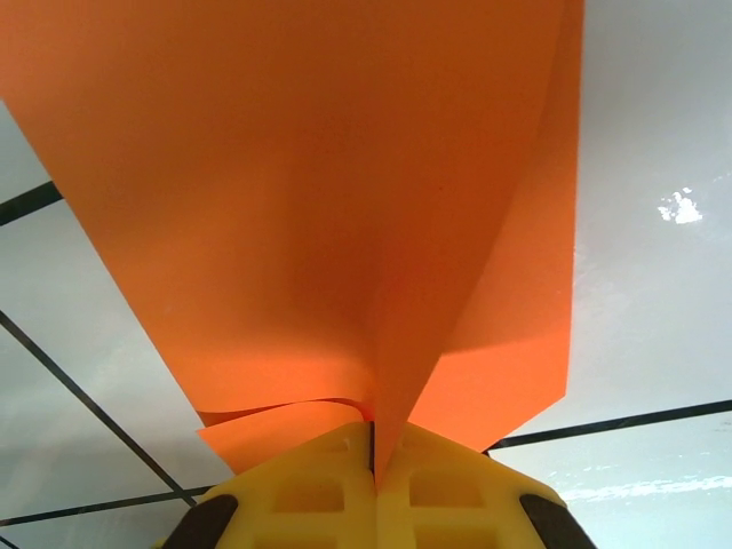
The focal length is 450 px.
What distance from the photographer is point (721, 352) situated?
96mm

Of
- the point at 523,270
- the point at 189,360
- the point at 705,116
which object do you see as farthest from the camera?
the point at 189,360

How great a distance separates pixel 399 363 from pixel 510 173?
0.050 meters

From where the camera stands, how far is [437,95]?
0.076 meters

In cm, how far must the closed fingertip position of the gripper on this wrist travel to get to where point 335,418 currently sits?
3.0

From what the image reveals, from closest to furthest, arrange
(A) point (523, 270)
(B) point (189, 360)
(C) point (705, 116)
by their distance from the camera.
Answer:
(C) point (705, 116) < (A) point (523, 270) < (B) point (189, 360)

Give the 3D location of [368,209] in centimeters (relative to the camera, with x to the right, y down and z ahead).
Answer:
(0.1, -1.4, 8.8)

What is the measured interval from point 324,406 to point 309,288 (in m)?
0.037

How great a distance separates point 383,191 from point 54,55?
6.1cm

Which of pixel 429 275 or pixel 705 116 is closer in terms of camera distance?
pixel 705 116

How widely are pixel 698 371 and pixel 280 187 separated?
0.099 metres

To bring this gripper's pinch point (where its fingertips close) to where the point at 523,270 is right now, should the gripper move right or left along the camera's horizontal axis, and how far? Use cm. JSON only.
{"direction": "right", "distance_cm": 3.0}

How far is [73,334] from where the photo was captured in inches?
4.44

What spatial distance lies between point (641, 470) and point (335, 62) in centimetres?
12.7

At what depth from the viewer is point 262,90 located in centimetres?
7.9

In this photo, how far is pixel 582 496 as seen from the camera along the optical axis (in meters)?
0.129

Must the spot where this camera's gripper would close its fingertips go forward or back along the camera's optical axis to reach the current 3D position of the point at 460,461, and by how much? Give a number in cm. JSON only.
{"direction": "back", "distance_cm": 2.1}

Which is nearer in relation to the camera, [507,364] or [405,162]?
[405,162]

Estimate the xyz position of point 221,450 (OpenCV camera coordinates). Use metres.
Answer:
(-0.042, 0.050, 0.131)

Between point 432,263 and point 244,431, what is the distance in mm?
74

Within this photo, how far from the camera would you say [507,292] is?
0.309ft

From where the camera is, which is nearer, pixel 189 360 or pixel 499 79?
pixel 499 79

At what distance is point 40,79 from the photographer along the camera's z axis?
79 mm

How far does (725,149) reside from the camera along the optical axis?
73mm

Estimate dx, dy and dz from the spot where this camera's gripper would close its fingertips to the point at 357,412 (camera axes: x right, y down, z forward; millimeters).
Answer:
(-4, 0, 25)

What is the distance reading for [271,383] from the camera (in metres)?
0.115

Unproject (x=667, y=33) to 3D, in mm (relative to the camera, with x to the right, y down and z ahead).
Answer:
(44, -36, 65)
